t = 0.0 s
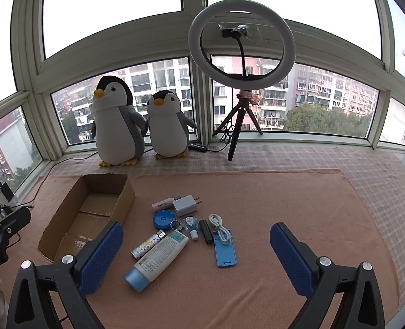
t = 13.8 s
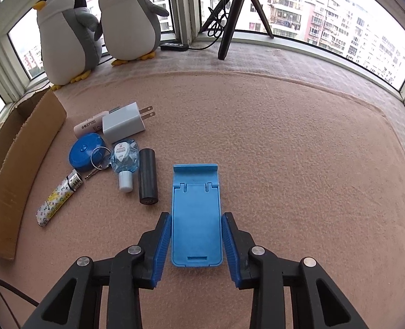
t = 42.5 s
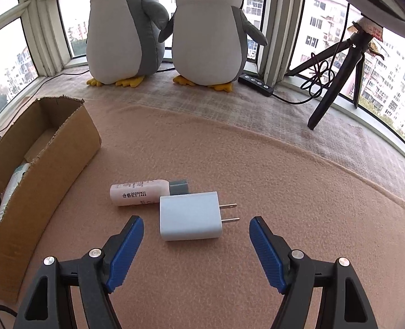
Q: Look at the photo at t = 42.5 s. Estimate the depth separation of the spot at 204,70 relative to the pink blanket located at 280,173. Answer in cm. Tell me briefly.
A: Just about 7.1 cm.
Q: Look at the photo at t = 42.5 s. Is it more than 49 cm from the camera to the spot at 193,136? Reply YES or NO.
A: NO
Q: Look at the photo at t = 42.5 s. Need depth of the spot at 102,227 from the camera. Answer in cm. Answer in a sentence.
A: It's 13.7 cm away.
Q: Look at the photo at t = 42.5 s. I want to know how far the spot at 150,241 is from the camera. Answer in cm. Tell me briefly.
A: Estimated at 13.3 cm.
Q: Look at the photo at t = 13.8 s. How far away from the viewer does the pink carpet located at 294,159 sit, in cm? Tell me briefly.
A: 16.7 cm.
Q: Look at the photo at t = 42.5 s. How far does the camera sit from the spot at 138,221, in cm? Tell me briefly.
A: 10.2 cm or so.
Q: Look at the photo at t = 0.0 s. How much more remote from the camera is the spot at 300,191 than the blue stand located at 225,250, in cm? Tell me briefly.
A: Close to 11.2 cm.
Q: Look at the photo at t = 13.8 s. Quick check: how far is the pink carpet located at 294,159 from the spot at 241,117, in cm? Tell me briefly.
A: Best guess: 7.9 cm.
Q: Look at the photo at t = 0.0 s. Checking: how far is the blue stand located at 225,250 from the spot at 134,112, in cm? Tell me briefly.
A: Just about 47.1 cm.
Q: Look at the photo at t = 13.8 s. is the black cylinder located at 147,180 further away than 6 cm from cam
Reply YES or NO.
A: YES
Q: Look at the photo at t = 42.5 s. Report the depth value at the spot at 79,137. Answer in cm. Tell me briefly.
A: Estimated at 14.9 cm.
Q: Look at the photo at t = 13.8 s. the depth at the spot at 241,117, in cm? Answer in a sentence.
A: Its depth is about 20.0 cm.
